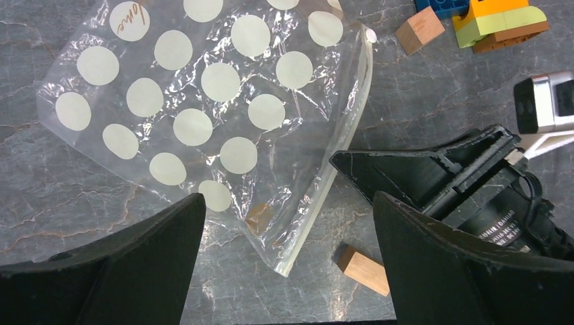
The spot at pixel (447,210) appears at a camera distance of 20.0 centimetres.
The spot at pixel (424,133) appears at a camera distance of 31.5 centimetres.
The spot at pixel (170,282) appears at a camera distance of 10.6 centimetres.
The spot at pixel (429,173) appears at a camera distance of 21.0 centimetres.
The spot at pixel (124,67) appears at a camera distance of 27.9 centimetres.
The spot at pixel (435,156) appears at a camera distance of 20.4 centimetres.
